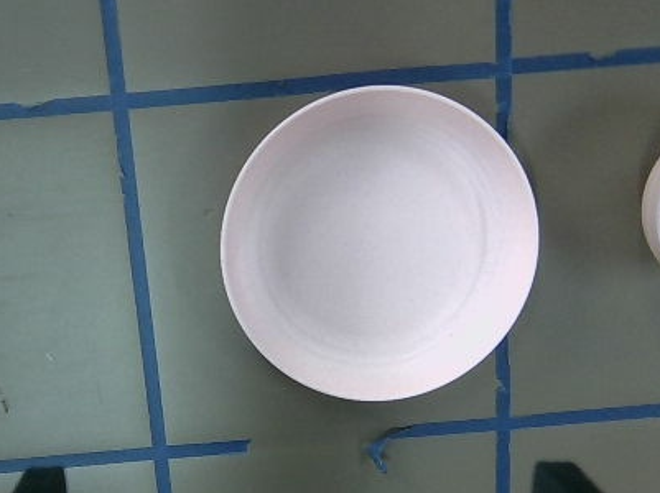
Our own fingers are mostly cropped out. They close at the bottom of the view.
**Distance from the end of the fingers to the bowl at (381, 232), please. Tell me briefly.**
approx 35.9 cm

